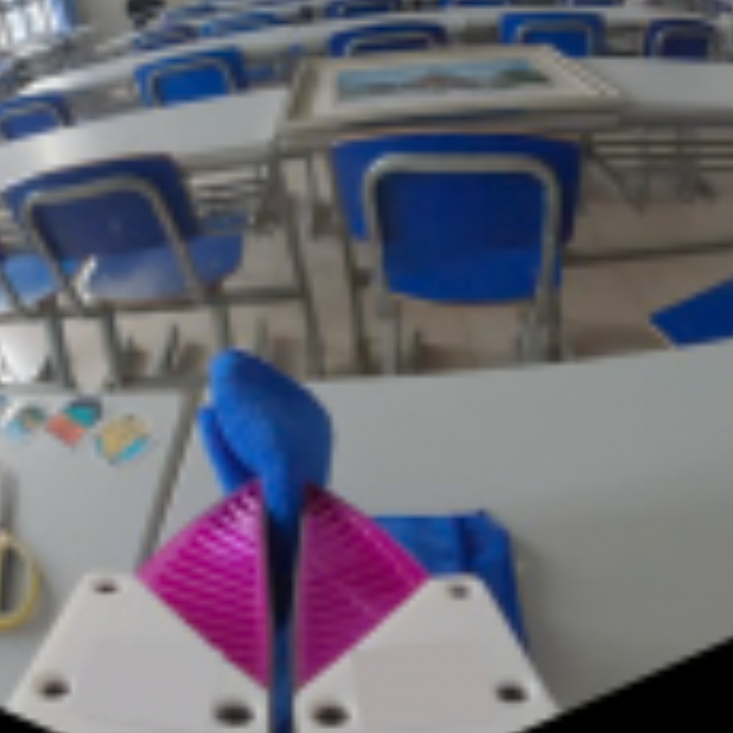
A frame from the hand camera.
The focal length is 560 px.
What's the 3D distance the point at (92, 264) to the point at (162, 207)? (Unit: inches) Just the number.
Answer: 17.3
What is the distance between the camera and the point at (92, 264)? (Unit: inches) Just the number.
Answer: 48.3
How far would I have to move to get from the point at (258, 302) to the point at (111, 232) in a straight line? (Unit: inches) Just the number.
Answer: 20.8
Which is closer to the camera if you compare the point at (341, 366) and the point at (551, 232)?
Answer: point at (551, 232)
